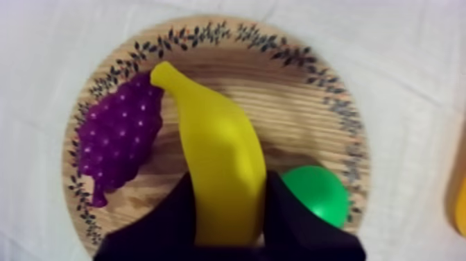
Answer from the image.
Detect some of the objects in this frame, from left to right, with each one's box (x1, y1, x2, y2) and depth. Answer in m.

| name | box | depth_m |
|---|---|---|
| round wooden plate | [62, 16, 370, 255] | 0.236 |
| purple toy grapes | [78, 73, 163, 208] | 0.196 |
| green ball | [282, 166, 350, 228] | 0.183 |

